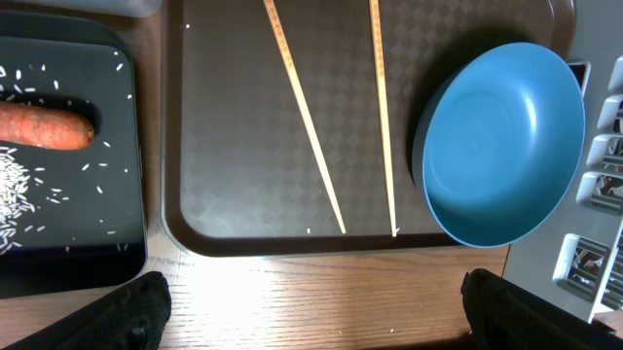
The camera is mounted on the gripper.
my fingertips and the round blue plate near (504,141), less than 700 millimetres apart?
yes

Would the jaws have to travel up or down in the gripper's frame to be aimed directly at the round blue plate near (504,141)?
down

